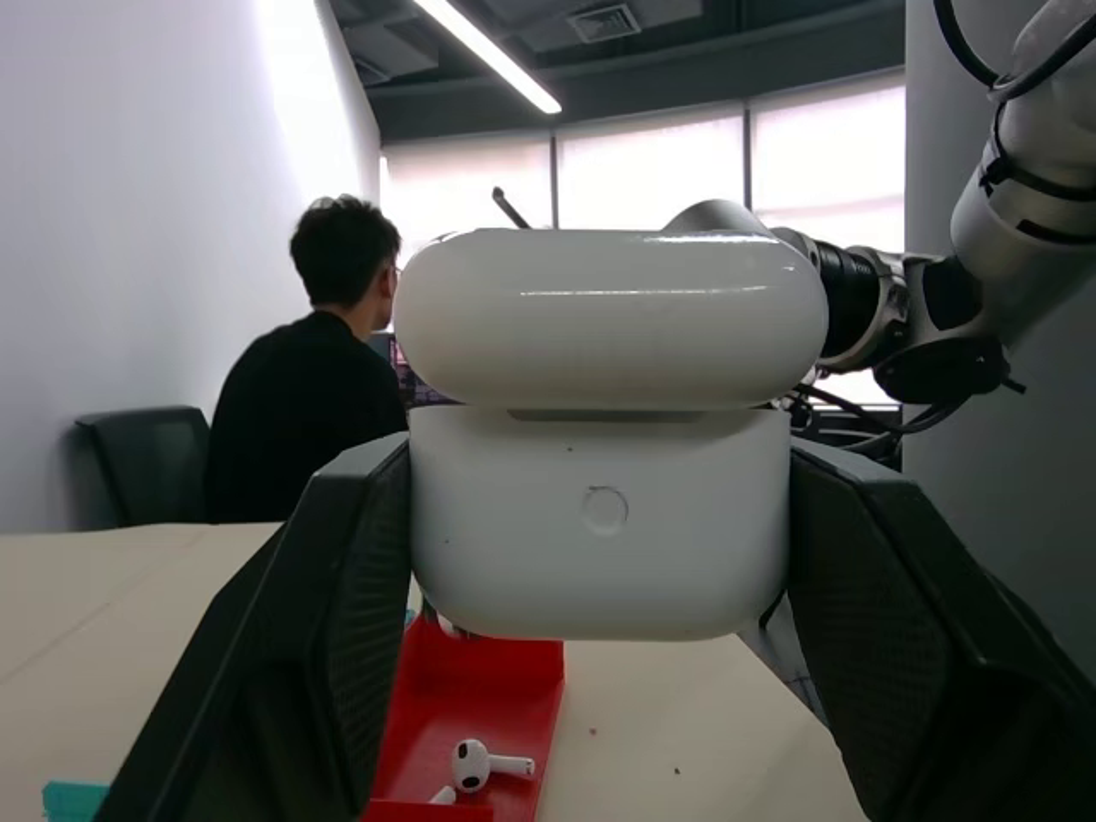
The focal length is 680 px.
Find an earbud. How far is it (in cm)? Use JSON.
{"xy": [473, 762], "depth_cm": 30.1}
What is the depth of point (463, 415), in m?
0.089
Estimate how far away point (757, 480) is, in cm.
8.7
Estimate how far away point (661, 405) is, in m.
0.083
